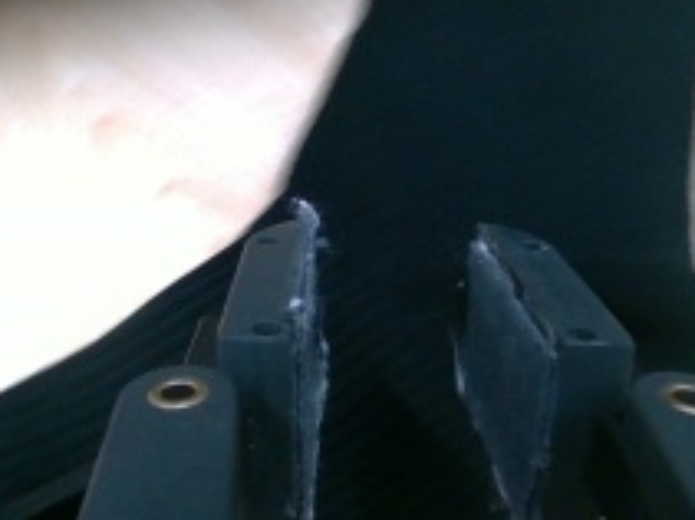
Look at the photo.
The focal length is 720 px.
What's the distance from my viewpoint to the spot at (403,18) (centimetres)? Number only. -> 19.4
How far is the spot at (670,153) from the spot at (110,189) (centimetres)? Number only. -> 13.1
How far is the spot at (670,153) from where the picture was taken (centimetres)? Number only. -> 16.6
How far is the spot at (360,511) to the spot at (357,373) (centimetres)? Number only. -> 2.4
